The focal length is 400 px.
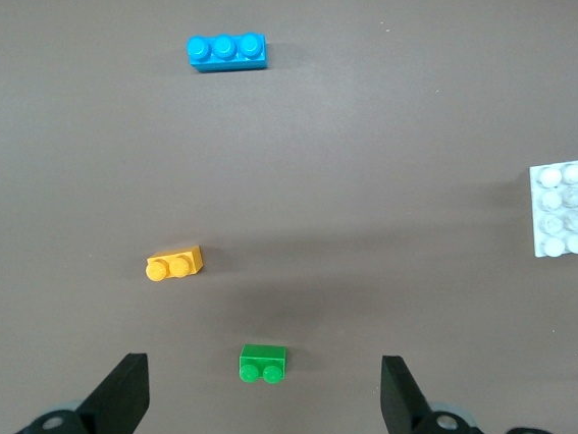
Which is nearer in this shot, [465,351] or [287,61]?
[287,61]

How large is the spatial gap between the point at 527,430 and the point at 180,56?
537mm

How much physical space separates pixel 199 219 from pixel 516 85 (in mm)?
464

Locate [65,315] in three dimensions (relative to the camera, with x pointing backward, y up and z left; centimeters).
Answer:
(-58.2, -14.5, 33.0)

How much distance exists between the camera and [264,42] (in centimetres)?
49.1

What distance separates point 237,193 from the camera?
0.548 metres

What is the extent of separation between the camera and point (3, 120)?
1.774ft

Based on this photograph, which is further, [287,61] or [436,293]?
[436,293]

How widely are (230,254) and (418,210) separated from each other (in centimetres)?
26.9

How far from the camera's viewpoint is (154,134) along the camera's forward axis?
1.767ft

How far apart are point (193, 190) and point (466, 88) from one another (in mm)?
393

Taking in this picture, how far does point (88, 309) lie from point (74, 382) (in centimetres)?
12.1

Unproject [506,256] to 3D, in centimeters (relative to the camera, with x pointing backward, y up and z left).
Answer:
(-55.2, -5.5, -30.6)

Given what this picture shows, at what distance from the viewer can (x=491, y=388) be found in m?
0.581

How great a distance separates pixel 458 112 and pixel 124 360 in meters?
0.493

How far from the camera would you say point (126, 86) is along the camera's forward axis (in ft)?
1.739

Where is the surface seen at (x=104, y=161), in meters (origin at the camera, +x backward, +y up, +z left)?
(-0.546, 0.077, 0.255)

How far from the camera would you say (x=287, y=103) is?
528 millimetres

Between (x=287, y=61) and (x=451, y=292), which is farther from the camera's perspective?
(x=451, y=292)

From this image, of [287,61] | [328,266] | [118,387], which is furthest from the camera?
[328,266]

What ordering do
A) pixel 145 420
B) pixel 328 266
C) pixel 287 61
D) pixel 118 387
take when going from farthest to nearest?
pixel 145 420 > pixel 328 266 > pixel 287 61 > pixel 118 387

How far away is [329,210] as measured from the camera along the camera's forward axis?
0.547 m

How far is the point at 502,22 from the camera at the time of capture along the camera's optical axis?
0.505 metres
